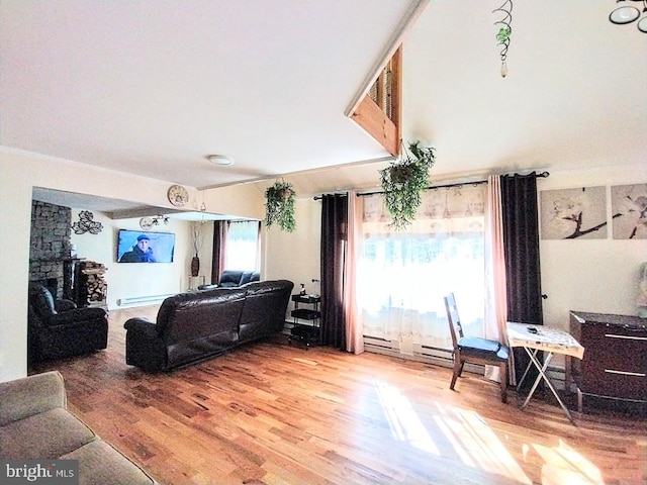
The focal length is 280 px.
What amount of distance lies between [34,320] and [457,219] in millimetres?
5488

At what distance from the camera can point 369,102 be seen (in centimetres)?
202

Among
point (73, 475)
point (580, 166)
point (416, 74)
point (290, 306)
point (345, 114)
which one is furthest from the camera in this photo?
point (290, 306)

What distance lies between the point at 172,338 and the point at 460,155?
156 inches

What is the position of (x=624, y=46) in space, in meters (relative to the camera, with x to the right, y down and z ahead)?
(2.12, -1.38, 1.96)

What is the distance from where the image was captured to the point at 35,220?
4.94m

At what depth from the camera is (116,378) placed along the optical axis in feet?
10.2

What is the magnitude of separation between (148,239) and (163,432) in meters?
5.83

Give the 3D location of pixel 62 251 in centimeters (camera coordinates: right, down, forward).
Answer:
(-501, 16, 534)

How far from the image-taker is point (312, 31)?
113 centimetres

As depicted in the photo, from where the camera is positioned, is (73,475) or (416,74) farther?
(416,74)

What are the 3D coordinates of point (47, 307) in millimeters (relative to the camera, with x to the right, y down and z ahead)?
(-3451, 814, 3479)

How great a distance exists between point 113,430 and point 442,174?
14.1 feet

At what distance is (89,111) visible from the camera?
70.0 inches

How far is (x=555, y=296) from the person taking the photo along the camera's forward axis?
3105 mm

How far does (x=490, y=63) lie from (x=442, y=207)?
1.80 metres

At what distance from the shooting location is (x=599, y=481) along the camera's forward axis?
1.80m

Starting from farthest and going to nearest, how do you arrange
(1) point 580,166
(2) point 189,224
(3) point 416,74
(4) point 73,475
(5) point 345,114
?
1. (2) point 189,224
2. (1) point 580,166
3. (3) point 416,74
4. (5) point 345,114
5. (4) point 73,475

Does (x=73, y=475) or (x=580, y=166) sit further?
(x=580, y=166)

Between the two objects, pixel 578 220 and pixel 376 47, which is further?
pixel 578 220

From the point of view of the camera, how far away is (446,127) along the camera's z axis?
9.55ft

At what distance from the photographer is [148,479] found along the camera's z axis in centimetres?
115

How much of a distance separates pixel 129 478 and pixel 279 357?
285 cm
